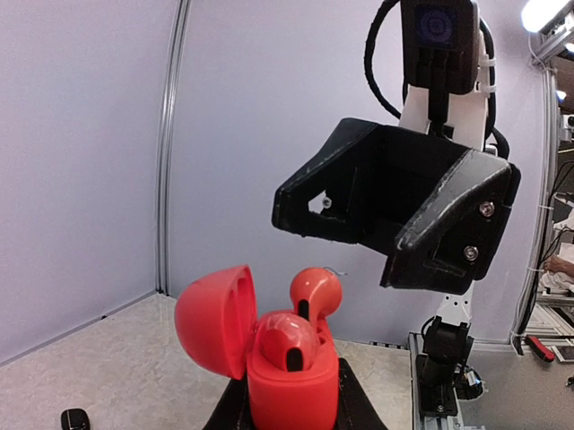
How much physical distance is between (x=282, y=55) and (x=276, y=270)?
0.56 m

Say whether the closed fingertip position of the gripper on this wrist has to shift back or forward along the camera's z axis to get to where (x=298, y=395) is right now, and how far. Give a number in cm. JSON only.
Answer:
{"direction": "back", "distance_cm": 3.8}

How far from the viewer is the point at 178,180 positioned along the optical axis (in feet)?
2.88

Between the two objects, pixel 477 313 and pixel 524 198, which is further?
pixel 477 313

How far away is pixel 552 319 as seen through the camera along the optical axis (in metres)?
0.74

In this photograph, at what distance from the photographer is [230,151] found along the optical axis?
81.9cm

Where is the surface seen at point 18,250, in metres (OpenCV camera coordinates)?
(-0.535, 0.069, 0.466)

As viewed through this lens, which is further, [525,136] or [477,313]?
[477,313]

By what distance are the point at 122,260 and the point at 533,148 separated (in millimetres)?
1083

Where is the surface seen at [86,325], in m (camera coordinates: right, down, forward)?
(-0.491, 0.268, 0.633)

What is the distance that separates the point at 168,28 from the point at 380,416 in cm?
108.9

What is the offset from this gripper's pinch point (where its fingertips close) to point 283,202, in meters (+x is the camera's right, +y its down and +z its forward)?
(-0.003, -0.057, 0.040)

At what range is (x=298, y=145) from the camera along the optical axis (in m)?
0.76

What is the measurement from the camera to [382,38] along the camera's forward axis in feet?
2.16

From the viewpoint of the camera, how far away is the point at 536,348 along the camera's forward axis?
1.874ft

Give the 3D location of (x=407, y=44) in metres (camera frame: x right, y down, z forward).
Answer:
(0.055, -0.080, 0.125)

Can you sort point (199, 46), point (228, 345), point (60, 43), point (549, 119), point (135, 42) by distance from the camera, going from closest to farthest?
point (228, 345) < point (60, 43) < point (549, 119) < point (135, 42) < point (199, 46)

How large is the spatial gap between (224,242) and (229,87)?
423 mm

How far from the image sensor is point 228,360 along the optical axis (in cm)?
6.1

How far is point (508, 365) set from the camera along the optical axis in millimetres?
540

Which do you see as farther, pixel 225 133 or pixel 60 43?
pixel 225 133

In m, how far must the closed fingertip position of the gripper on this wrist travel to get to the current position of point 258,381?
0.04

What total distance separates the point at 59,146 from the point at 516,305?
1134mm

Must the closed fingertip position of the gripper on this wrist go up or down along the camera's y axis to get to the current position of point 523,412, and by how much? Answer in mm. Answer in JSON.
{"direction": "down", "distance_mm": 309}

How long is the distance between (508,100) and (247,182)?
0.69m

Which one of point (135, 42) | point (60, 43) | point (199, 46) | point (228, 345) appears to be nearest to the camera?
point (228, 345)

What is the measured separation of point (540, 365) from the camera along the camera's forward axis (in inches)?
20.35
